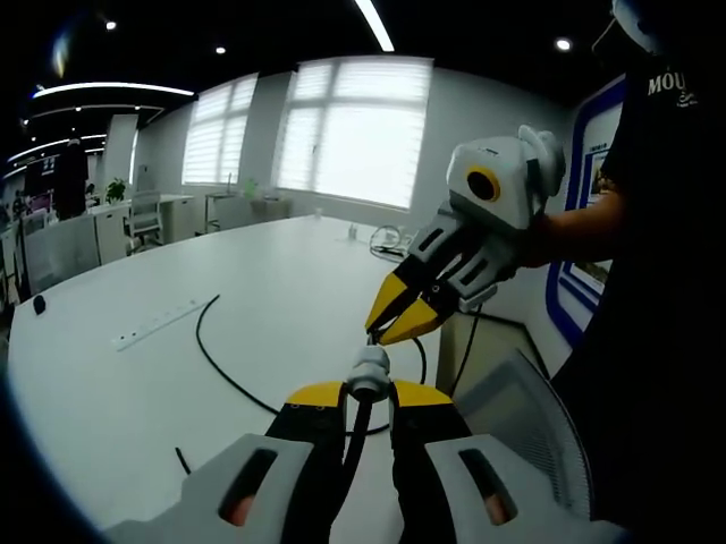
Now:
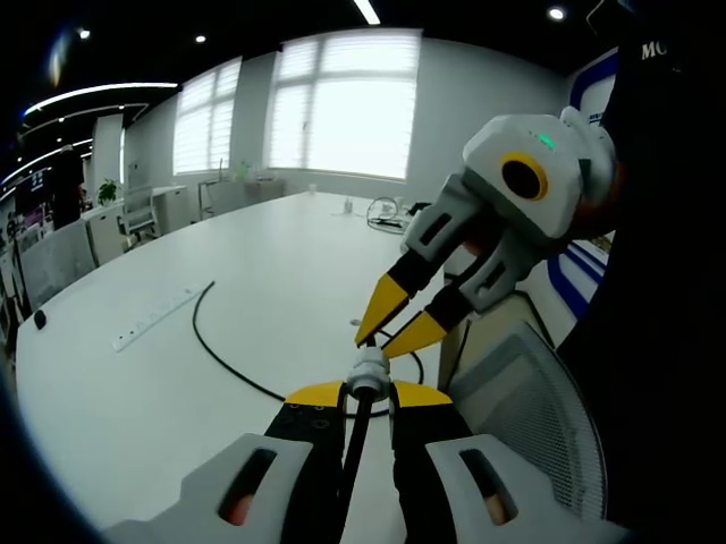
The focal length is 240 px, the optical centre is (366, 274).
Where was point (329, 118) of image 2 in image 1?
[339, 143]
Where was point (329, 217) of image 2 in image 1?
[333, 242]
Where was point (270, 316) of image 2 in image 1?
[273, 334]
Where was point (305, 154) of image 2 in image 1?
[313, 177]
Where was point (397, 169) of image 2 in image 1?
[401, 198]
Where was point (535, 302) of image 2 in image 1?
[533, 333]
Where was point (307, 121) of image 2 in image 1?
[318, 145]
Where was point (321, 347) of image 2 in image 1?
[322, 367]
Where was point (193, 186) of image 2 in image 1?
[200, 197]
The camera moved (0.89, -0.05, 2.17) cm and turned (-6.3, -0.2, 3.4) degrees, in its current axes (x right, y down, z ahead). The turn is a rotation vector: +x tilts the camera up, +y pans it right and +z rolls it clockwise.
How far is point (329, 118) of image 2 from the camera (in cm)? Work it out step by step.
Same point in image 1: (339, 143)
Lens distortion: too large to triangulate
Depth by eye ~ 215.9 cm
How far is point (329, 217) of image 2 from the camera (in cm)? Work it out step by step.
Same point in image 1: (333, 242)
Lens distortion: small
With the camera's turn undone = (333, 242) rotated by (6.3, 0.2, -3.4) degrees = (331, 217)
Disparity in x = 331 - 329 = 2 px, too small to triangulate
Depth by eye ~ 127.5 cm
